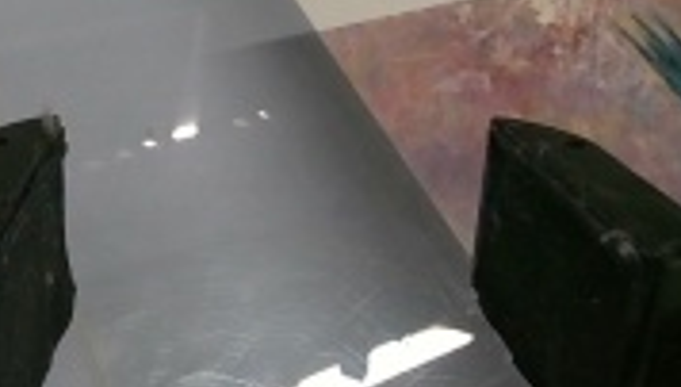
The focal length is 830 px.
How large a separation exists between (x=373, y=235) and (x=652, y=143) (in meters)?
0.060

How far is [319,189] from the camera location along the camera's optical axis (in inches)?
7.34

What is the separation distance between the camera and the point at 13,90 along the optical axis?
0.532 feet

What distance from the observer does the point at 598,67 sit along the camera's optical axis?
0.191 m

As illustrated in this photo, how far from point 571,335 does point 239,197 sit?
9.9 centimetres

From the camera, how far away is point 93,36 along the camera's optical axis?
0.577 ft

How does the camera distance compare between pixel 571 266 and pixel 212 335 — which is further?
pixel 212 335

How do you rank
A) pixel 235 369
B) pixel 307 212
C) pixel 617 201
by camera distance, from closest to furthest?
pixel 617 201 → pixel 235 369 → pixel 307 212

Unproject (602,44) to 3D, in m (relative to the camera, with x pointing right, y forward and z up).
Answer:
(0.058, 0.196, 0.034)

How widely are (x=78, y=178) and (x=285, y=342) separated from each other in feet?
0.174

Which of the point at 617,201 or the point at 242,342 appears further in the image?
the point at 242,342

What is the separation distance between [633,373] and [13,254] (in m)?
0.059

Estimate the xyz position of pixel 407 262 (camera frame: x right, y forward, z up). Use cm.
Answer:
(1.4, 18.9, -1.5)

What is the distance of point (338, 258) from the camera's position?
18.2cm

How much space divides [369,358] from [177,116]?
65 mm

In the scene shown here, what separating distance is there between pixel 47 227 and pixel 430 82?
0.098m

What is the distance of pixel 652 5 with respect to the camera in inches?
8.33

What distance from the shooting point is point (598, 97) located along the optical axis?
0.604 ft

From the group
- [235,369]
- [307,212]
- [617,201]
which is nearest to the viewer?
[617,201]

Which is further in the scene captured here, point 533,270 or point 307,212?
point 307,212

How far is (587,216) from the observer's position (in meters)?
0.087

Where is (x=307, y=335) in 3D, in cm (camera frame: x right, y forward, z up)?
(-0.7, 17.1, -2.9)

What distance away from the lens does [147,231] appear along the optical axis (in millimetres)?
164
